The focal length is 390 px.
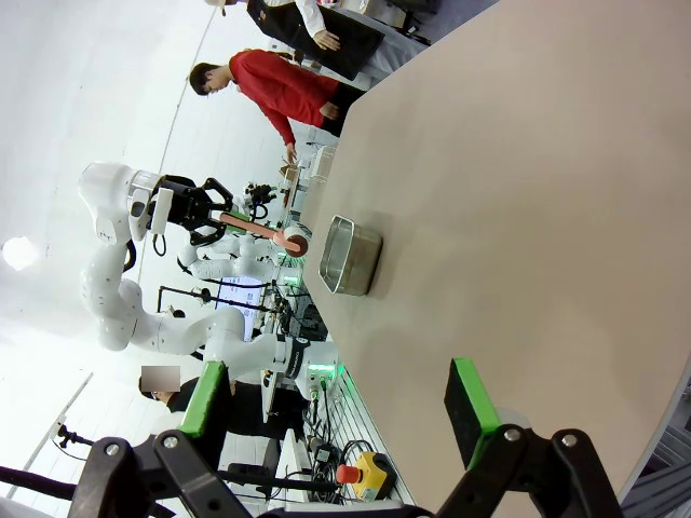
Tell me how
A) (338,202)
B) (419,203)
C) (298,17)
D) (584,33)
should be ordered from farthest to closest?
1. (298,17)
2. (338,202)
3. (419,203)
4. (584,33)

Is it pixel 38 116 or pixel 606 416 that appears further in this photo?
pixel 38 116

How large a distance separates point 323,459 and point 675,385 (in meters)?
0.977

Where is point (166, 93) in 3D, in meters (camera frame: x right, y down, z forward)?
(-1.912, -1.814, 3.516)

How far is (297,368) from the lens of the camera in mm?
1124

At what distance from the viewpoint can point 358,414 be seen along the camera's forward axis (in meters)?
0.927

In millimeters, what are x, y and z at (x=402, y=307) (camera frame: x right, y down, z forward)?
(72, 55, 518)

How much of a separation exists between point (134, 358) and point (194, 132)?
107.50 inches

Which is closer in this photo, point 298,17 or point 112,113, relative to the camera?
point 298,17

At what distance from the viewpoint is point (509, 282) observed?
1.065ft

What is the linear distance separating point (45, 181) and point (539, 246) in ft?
15.652

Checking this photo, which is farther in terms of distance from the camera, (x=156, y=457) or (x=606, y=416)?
(x=606, y=416)

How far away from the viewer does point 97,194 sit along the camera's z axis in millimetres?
633

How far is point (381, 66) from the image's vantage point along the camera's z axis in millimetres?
1861

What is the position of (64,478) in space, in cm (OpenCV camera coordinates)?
(-229.8, 171.9, 220.3)

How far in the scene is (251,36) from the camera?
3.620m

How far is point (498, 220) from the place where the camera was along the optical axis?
0.358 m

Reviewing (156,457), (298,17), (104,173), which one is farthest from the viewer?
(298,17)

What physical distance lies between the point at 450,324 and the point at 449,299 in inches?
1.14

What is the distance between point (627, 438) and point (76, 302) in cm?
491.5

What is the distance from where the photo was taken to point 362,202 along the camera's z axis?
2.657ft

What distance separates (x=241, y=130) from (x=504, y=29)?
371.8 centimetres

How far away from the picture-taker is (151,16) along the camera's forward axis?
330.0 centimetres
